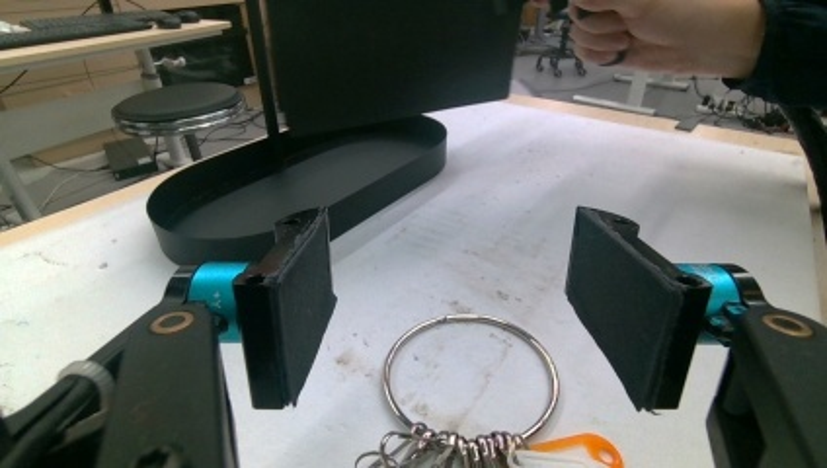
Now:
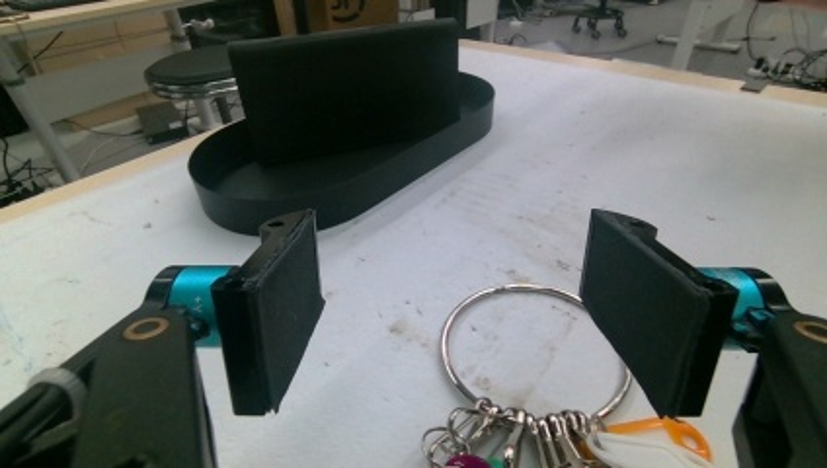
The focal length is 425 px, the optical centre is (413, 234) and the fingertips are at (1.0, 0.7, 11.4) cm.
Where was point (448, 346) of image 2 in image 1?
[390, 375]
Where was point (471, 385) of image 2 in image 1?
[409, 411]
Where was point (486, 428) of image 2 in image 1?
[420, 451]
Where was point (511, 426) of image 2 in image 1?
[443, 448]
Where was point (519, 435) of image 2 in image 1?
[448, 457]
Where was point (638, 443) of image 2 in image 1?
[557, 459]
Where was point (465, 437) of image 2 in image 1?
[398, 461]
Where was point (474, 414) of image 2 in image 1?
[409, 438]
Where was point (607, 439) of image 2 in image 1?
[528, 457]
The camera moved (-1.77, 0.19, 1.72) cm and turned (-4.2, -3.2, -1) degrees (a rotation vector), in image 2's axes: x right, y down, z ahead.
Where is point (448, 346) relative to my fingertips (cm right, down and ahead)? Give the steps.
In image 1: (390, 375)
Lens distortion: small
With the camera's turn undone = (390, 375) rotated by (4.2, 3.2, 1) degrees = (412, 341)
Parallax in x = 412 - 448 = -36 px
Pixels from centre = 412 - 413 = -1 px
Depth = (focal length · move right - pixels from centre · move ahead) / parallax = (425 · (-1.77) - (-1) · 1.72) / (-36) = (-752.25 - (-1.72)) / (-36) = -750.53 / (-36) = 20.8 cm
Right of the camera = (x - centre x) · depth / focal length = (448 - 413) · 20.8 / 425 = 1.7 cm
Down from the camera = (y - centre y) · depth / focal length = (346 - 234) · 20.8 / 425 = 5.5 cm
Offset = (right, down, depth) - fingertips = (1.7, 5.5, 20.8) - (1.0, 0.7, 11.4) = (0.7, 4.8, 9.4) cm
Between the fingers? no
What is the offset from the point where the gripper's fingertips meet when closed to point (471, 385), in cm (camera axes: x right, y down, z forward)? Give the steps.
In image 1: (409, 411)
Lens distortion: small
With the camera's turn undone = (409, 411) rotated by (4.2, 3.2, 1) degrees = (430, 376)
Parallax in x = 430 - 471 = -41 px
Pixels from centre = 430 - 413 = 17 px
Depth = (focal length · move right - pixels from centre · move ahead) / parallax = (425 · (-1.77) - 17 · 1.72) / (-41) = (-752.25 - 29.24) / (-41) = -781.49 / (-41) = 19.1 cm
Right of the camera = (x - centre x) · depth / focal length = (471 - 413) · 19.1 / 425 = 2.6 cm
Down from the camera = (y - centre y) · depth / focal length = (385 - 234) · 19.1 / 425 = 6.8 cm
Offset = (right, down, depth) - fingertips = (2.6, 6.8, 19.1) - (1.0, 0.7, 11.4) = (1.6, 6.1, 7.7) cm
Between the fingers? no
